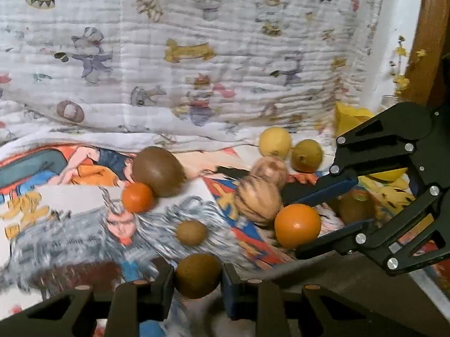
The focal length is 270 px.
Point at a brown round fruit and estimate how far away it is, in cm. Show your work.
Location: (157, 168)
Endpoints: (136, 155), (181, 187)
Span in pixels = √((181 − 136)² + (187 − 155)²) = 55 px
Physical span ≈ 6.3 cm
Depth = focal length × physical span ÷ span in pixels = 270 × 6.3 ÷ 55 = 30.9 cm
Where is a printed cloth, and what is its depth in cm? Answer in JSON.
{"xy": [183, 53], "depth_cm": 30.2}
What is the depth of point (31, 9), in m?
0.193
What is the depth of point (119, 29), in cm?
25.1
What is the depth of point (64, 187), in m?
0.273
